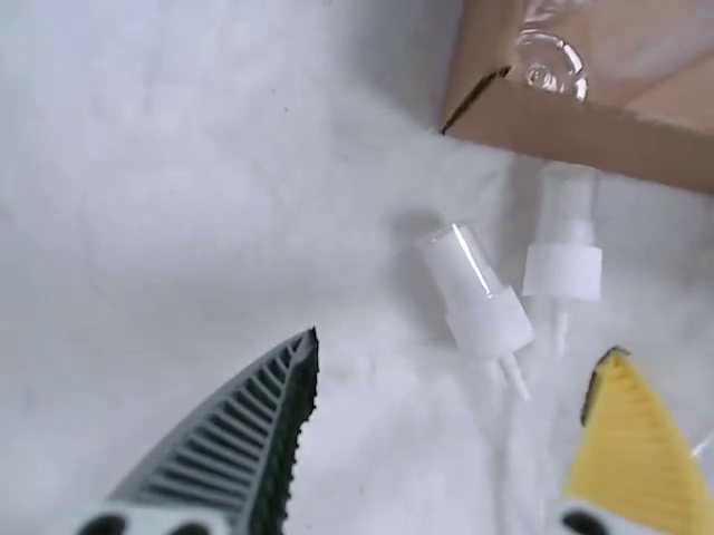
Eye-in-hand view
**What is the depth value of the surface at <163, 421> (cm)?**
Somewhere near 16cm.

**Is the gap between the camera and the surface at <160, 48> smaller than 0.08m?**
no

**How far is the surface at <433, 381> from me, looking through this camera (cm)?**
That's 17cm.

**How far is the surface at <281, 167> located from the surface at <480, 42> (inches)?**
approx 3in

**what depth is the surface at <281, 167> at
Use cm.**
Roughly 17cm.

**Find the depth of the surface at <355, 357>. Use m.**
Estimated at 0.17m.

